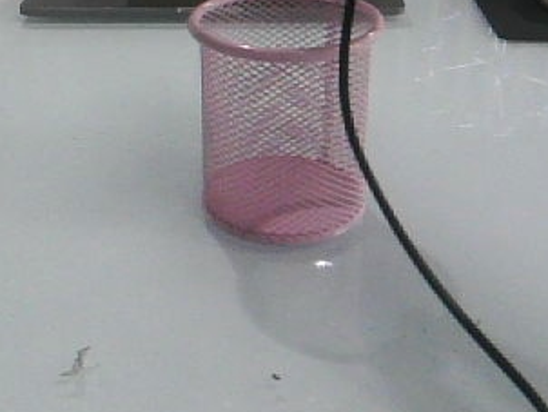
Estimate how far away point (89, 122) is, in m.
0.54
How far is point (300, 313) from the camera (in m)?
0.37
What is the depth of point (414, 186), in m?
0.46
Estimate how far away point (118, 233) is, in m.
0.42
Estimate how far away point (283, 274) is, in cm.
39.6
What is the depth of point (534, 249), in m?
0.41
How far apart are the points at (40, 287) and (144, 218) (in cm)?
6.9
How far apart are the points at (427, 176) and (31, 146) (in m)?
0.22
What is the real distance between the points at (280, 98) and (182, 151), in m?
0.13
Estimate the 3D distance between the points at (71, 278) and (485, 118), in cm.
26.9
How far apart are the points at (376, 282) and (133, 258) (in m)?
0.11
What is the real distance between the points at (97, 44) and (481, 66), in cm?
27.4
